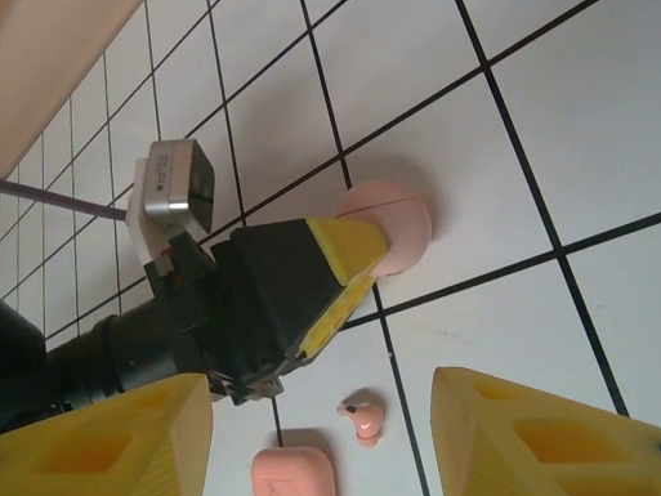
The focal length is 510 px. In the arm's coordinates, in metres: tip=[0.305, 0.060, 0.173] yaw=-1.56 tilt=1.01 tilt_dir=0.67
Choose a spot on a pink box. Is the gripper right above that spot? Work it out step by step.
Pink box: pixel (293, 481)
Where the gripper would land: (596, 366)
Offset right in the image ≈ -0.160 m
Offset up in the image ≈ -0.062 m
Image right, in the arm's axes = (cos(yaw), sin(yaw)) = (cos(-1.56), sin(-1.56)) = (0.011, -1.000)
Image up, in the arm's axes = (-sin(yaw), cos(yaw)) = (1.000, 0.011)
Move = offset right × image right + offset up × image up = -0.160 × (0.011, -1.000) + (-0.062) × (1.000, 0.011) = (-0.064, 0.159) m
New position = tip + move = (0.305, 0.060) + (-0.064, 0.159) = (0.241, 0.219) m
Length of the move = √((-0.064)² + 0.159²) = 0.171 m
Lined up (within 0.02 m)? 0.171 ≥ 0.02, so no
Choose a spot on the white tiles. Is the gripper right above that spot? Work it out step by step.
White tiles: pixel (540, 88)
Where the gripper would land: (596, 366)
Offset right in the image ≈ -0.004 m
Offset up in the image ≈ 0.124 m
Image right, in the arm's axes = (cos(yaw), sin(yaw)) = (cos(-1.56), sin(-1.56)) = (0.011, -1.000)
Image up, in the arm's axes = (-sin(yaw), cos(yaw)) = (1.000, 0.011)
Move = offset right × image right + offset up × image up = -0.004 × (0.011, -1.000) + 0.124 × (1.000, 0.011) = (0.124, 0.005) m
New position = tip + move = (0.305, 0.060) + (0.124, 0.005) = (0.429, 0.065) m
Length of the move = √(0.124² + 0.005²) = 0.124 m
Lined up (within 0.02 m)? 0.124 ≥ 0.02, so no
